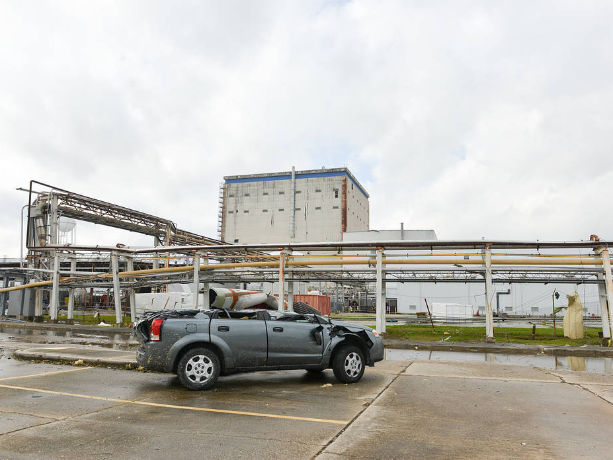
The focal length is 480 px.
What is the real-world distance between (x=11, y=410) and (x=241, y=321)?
11.4ft

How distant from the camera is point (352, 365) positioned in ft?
28.8

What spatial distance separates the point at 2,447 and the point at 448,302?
1651 inches

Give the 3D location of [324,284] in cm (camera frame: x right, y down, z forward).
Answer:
(249, 759, 6683)

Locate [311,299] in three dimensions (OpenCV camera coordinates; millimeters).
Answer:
(388, 5832, 40126)

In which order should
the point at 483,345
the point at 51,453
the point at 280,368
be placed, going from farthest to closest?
1. the point at 483,345
2. the point at 280,368
3. the point at 51,453

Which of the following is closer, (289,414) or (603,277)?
(289,414)

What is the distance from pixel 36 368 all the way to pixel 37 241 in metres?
32.3

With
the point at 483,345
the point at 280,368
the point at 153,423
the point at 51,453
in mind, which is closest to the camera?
the point at 51,453

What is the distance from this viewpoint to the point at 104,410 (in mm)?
6332

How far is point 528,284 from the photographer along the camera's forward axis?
42635 mm

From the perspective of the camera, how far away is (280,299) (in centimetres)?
1913

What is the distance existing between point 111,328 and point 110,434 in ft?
67.1

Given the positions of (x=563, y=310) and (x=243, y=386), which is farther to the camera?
(x=563, y=310)

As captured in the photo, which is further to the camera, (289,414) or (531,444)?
(289,414)

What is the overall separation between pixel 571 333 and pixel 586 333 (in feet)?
10.7

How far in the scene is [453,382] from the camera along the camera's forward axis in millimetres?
8924

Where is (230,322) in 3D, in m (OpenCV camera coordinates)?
(-1.30, 1.57, 8.15)

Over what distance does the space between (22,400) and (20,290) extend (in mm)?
30836

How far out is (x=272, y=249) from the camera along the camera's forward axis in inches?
881

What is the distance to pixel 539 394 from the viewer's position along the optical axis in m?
7.93

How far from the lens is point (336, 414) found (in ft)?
20.6

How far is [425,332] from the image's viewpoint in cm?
2110
